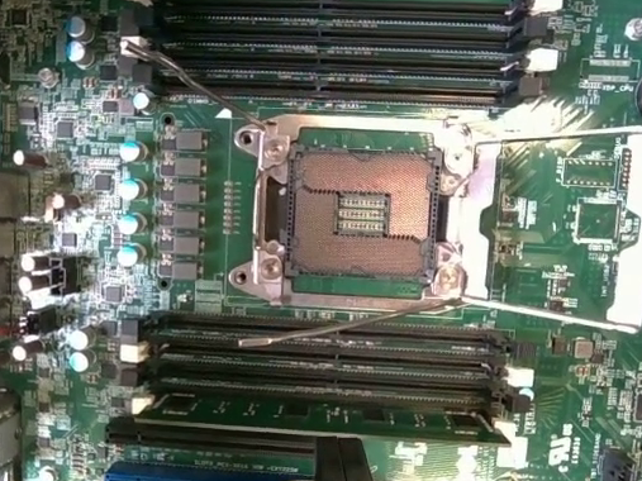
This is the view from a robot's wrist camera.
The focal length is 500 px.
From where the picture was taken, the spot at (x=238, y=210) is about 20.2 cm away.
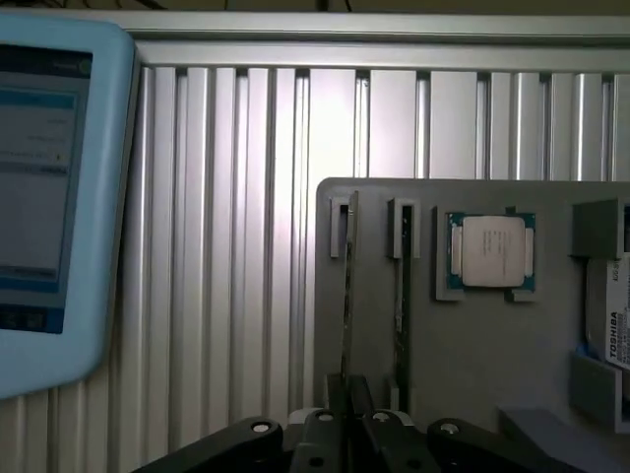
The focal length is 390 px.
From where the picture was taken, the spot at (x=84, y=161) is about 22.0 cm away.
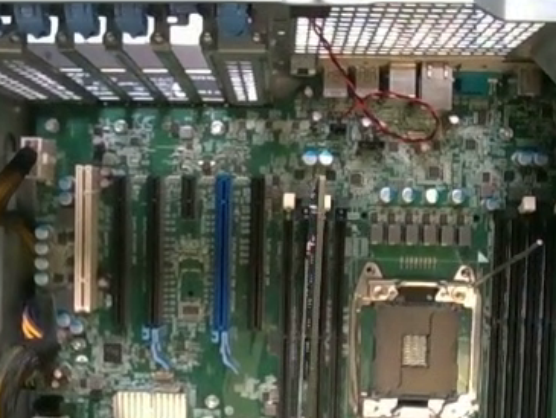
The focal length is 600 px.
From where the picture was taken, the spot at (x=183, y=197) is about 35.4 cm away.
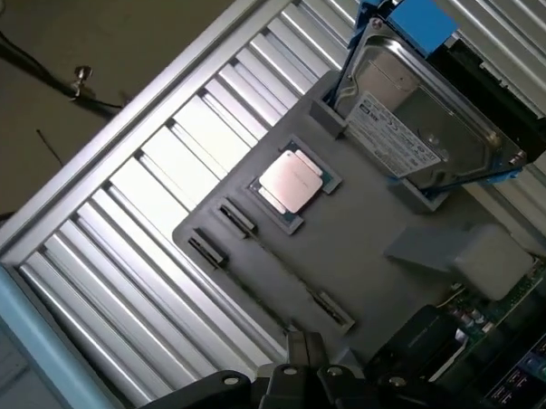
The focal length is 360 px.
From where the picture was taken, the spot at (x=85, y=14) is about 118.8 cm away.
